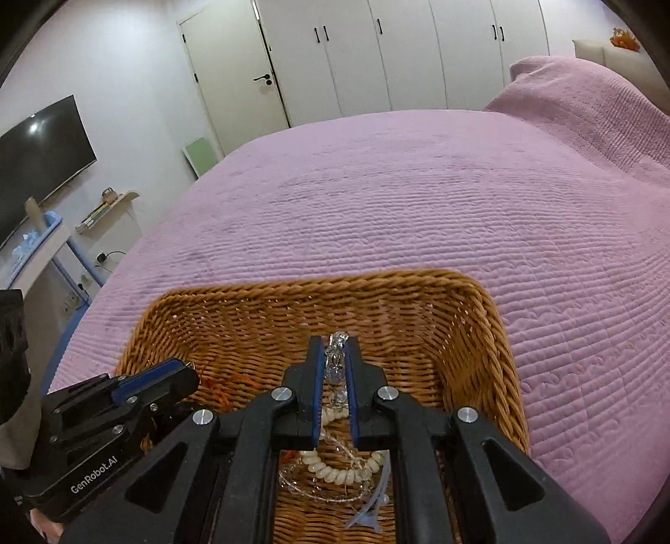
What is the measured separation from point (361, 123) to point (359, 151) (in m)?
0.368

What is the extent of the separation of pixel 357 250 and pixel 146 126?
218.9 centimetres

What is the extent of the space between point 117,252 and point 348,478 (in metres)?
1.847

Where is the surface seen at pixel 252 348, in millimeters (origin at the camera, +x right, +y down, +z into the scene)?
(-70, 61, 210)

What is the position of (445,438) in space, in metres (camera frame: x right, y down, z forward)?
(0.035, 0.050, 0.063)

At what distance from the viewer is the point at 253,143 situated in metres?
0.980

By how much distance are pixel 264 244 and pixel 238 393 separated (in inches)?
8.39

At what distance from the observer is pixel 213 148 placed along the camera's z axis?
222.6cm

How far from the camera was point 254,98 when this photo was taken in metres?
1.906

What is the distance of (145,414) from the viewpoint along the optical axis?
9.5 centimetres

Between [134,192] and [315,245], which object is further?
[134,192]

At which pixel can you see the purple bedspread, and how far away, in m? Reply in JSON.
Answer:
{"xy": [418, 200], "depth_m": 0.351}

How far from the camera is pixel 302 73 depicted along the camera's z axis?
134.4 centimetres

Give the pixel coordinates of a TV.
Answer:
[38, 155]

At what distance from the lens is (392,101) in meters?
1.424

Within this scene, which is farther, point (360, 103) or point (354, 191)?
point (360, 103)

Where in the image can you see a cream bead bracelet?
(336, 468)

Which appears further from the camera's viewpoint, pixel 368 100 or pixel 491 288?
pixel 368 100

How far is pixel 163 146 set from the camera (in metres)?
1.584

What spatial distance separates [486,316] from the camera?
0.424 feet
